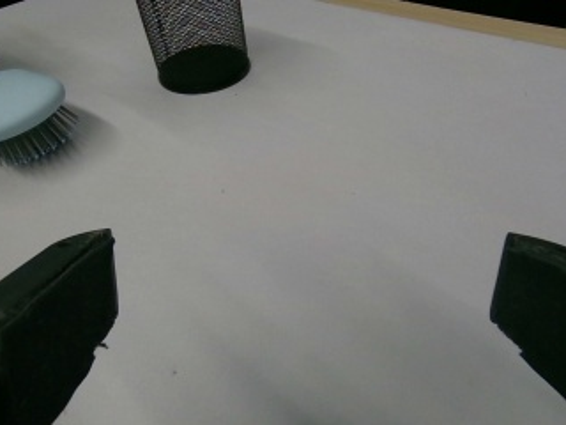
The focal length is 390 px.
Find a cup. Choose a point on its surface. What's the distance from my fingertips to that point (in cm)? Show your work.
Where the fingertips would meet: pixel (294, 242), depth: about 11.2 cm
Cup: pixel (193, 27), depth: about 28.7 cm
Forward = object depth - fingertip depth = 28.7 - 11.2 = 17.5 cm
Right of the fingertips: about -6.2 cm
Down from the fingertips: about -14.8 cm
Total distance = sqrt(forward^2 + right^2 + down^2) = sqrt(17.5^2 + (-6.2)^2 + (-14.8)^2) = 23.7 cm
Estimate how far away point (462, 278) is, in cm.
17.6
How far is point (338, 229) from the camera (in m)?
0.205
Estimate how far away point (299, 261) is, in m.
0.194
